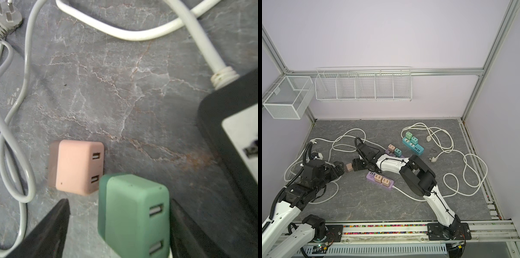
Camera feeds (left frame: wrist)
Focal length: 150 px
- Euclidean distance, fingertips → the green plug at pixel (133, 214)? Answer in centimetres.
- about 2.1 centimetres
